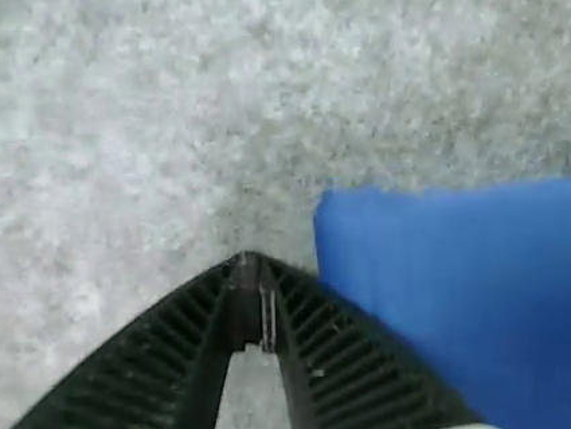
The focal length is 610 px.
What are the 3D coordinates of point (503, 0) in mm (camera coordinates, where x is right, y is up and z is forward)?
(39, 38, 108)

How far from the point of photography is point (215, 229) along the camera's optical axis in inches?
4.64

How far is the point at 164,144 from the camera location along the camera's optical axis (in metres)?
0.114

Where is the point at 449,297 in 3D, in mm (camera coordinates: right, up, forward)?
(30, -15, 114)

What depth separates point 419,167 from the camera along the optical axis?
0.377 ft

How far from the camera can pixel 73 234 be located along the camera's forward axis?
0.118 m

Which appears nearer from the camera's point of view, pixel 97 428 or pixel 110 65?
pixel 97 428

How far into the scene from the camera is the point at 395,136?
0.113 metres

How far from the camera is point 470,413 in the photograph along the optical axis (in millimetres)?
85

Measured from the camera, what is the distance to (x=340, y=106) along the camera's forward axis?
0.368 feet

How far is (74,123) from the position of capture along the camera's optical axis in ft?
0.371

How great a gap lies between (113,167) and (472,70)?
0.069 m

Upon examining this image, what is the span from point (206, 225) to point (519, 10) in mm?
70

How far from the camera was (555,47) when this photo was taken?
11.0 cm

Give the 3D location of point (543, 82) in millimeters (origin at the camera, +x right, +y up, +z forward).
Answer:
(47, 24, 111)

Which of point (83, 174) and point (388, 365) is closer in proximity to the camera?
point (388, 365)

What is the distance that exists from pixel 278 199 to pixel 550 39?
0.057 m

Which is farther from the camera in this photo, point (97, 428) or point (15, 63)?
point (15, 63)

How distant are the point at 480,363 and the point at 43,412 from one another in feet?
0.248

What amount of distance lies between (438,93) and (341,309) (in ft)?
0.141

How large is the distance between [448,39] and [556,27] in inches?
0.77
